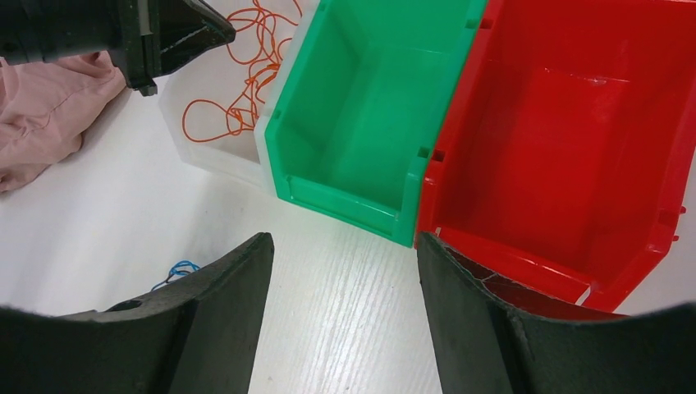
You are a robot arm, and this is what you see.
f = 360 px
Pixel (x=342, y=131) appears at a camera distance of 322 mm.
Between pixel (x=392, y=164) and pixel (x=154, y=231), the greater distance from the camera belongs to pixel (x=154, y=231).
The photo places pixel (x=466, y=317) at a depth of 87 mm.
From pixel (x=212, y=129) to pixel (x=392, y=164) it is 182 mm.
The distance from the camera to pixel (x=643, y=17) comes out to 200 mm.
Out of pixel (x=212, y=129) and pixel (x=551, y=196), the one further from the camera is pixel (x=212, y=129).
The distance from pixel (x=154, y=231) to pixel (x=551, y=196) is 379 mm.
